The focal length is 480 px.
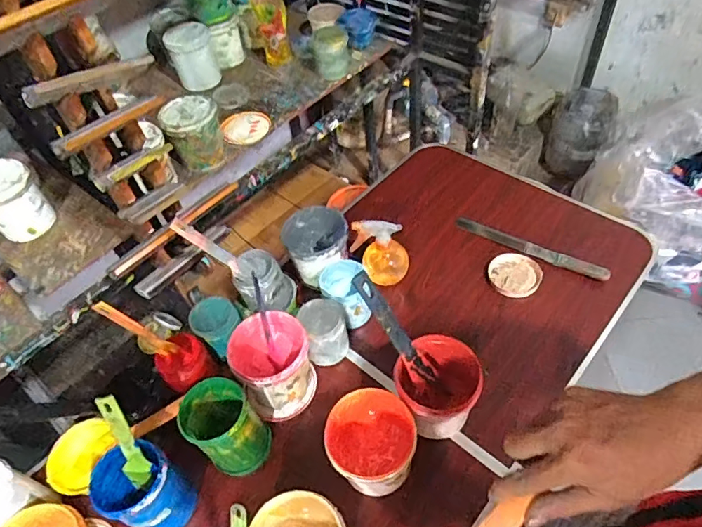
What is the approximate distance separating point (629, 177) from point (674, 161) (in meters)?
0.271

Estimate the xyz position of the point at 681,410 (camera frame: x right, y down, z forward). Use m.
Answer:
(0.243, 0.108, 0.349)

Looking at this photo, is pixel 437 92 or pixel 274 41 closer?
pixel 274 41

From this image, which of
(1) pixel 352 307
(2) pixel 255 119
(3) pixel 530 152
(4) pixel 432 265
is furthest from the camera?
(3) pixel 530 152

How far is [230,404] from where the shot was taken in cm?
77.9

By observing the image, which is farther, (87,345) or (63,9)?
(87,345)

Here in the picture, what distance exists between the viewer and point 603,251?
0.950 meters

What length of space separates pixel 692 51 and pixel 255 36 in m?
1.458

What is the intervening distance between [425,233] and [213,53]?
81.7 cm

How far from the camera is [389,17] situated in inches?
54.08

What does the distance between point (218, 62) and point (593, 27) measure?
1.446 meters

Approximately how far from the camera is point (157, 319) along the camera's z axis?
1629 mm

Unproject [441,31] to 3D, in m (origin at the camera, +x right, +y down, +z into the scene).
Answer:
(0.242, -0.621, 1.284)

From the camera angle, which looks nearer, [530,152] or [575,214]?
[575,214]

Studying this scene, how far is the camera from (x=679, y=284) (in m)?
1.520

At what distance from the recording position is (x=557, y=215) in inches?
40.30

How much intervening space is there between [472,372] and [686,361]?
131.5 centimetres

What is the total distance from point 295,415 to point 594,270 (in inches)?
24.70

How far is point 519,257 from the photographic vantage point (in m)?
0.972

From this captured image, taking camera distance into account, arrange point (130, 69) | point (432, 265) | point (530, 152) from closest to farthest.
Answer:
point (130, 69) → point (432, 265) → point (530, 152)

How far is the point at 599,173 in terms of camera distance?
4.888ft

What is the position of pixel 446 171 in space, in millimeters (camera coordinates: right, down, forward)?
(226, -215, 1129)

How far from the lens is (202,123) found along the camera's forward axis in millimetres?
1035
